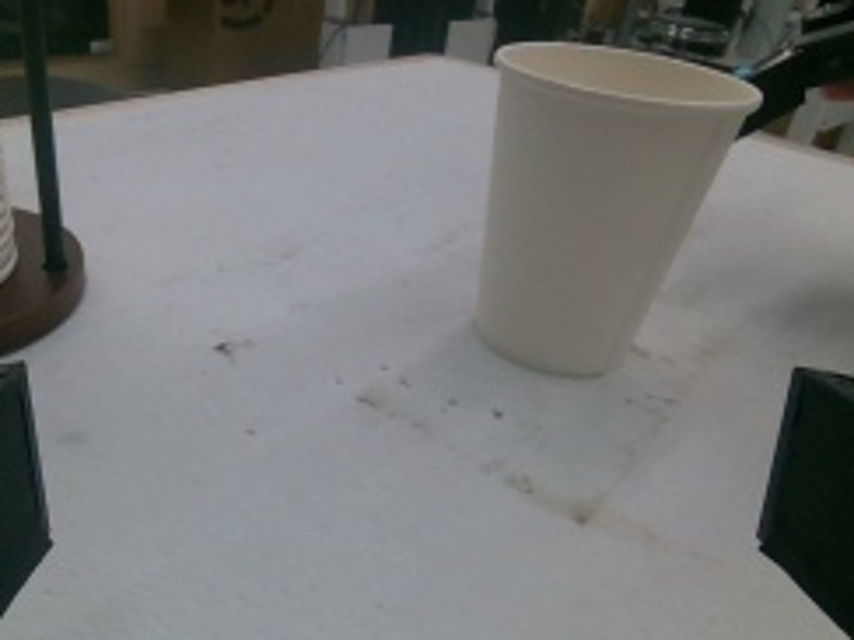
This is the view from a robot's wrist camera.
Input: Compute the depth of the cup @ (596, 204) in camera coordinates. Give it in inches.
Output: 8.4 inches
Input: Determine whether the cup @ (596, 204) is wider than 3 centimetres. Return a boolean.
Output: true
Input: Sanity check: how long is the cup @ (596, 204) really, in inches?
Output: 4.2 inches
